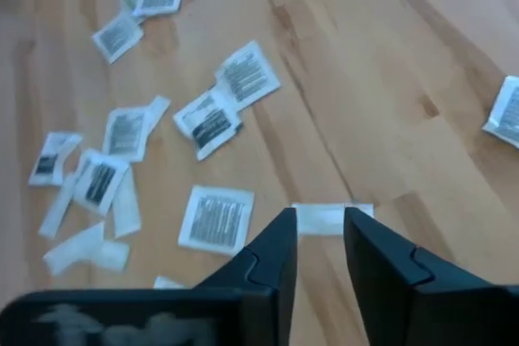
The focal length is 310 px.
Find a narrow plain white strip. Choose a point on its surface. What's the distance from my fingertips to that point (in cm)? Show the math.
Where the fingertips would meet: at (327, 224), depth ≈ 10.9 cm
Narrow plain white strip: at (47, 231), depth ≈ 29.0 cm
Ahead = object depth - fingertip depth = 29.0 - 10.9 = 18.1 cm
Right of the fingertips ≈ -24.4 cm
Down from the fingertips ≈ 3.8 cm
Total distance = √(ahead² + right² + down²) = √(18.1² + (-24.4)² + 3.8²) = 30.6 cm
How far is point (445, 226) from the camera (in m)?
0.209
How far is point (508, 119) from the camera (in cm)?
21.7
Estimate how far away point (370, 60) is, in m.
0.262
